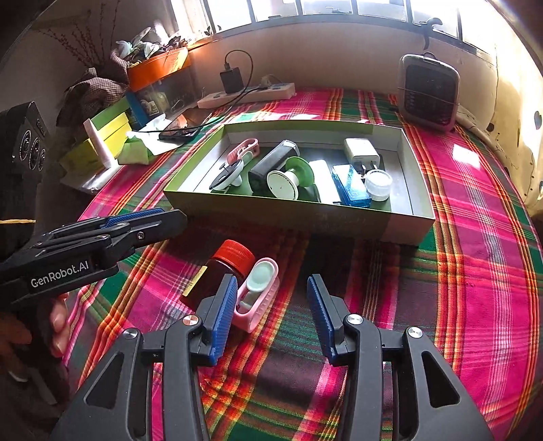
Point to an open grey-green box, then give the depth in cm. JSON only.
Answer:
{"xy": [305, 218], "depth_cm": 15.9}

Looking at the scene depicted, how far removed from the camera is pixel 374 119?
295mm

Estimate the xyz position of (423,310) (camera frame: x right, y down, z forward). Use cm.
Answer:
(11.0, 6.0, 11.1)

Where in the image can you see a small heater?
[429,91]

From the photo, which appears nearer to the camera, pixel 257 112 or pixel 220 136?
pixel 220 136

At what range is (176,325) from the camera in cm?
6.8

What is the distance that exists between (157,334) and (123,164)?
403mm

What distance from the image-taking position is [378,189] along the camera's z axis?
0.556 feet

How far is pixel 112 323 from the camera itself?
5.63 inches

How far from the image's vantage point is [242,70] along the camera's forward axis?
0.49m

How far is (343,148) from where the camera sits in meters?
0.24

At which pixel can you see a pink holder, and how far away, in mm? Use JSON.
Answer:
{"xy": [259, 288], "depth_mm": 127}

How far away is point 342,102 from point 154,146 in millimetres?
375

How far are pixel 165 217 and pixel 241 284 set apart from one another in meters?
0.07

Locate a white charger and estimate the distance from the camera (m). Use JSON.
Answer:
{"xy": [361, 152], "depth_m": 0.194}

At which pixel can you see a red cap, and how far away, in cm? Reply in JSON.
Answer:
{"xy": [235, 256], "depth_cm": 14.1}

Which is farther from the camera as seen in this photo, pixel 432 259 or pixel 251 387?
pixel 432 259

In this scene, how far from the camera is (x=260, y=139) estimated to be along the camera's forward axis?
0.896 ft

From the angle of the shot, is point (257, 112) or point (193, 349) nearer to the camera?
point (193, 349)

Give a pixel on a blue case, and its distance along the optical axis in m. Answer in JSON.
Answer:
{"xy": [351, 186], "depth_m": 0.174}

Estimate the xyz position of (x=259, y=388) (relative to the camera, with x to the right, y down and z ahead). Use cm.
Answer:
(-0.7, 10.1, 10.3)

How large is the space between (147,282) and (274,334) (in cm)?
12.8

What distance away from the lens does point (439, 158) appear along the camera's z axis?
0.683 feet
